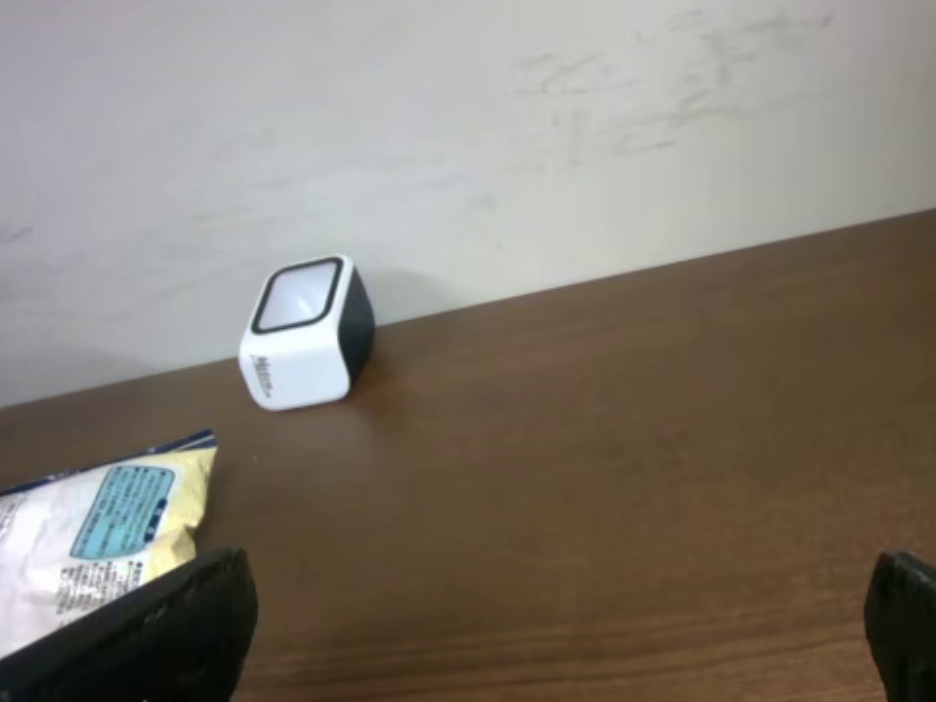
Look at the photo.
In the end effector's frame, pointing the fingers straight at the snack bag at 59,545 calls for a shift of 261 mm left and 158 mm down.
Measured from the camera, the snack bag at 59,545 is 327 mm away.
